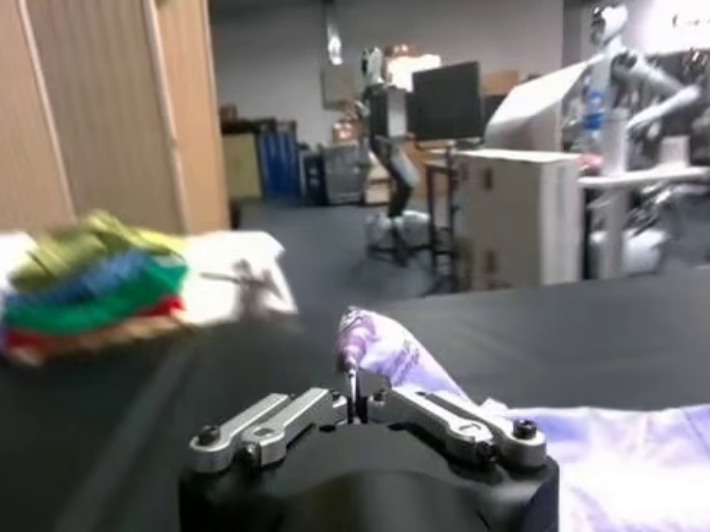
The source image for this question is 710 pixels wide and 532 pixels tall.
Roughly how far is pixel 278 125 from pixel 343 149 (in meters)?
2.01

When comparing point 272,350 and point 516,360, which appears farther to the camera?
point 272,350

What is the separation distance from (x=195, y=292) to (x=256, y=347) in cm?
25.3

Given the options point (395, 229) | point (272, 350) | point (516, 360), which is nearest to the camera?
point (516, 360)

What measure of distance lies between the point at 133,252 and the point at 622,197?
146.5 centimetres

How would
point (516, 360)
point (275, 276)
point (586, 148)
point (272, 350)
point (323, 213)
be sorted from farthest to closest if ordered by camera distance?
1. point (323, 213)
2. point (586, 148)
3. point (275, 276)
4. point (272, 350)
5. point (516, 360)

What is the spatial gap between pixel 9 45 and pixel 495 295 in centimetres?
210.8

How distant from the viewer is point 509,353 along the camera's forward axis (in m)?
0.47

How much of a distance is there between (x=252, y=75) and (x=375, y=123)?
520.9 cm

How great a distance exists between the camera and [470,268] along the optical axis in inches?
79.15

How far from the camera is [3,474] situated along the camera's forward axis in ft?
1.16

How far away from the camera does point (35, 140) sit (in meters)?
1.89

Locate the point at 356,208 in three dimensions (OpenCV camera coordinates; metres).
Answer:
(0.011, -0.731, 6.114)

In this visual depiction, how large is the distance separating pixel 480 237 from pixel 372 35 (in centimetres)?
643.6

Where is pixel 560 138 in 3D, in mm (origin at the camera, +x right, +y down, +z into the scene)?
(1030, -643, 2429)

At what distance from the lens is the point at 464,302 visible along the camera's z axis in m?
0.60

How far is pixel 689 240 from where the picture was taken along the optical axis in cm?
342.6

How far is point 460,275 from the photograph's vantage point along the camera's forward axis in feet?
7.43

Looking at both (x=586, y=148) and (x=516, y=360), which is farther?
(x=586, y=148)

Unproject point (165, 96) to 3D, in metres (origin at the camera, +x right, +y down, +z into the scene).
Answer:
(-0.772, -0.691, 1.894)

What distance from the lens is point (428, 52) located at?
7264mm

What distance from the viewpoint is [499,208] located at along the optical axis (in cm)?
161.9

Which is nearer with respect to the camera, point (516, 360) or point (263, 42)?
point (516, 360)
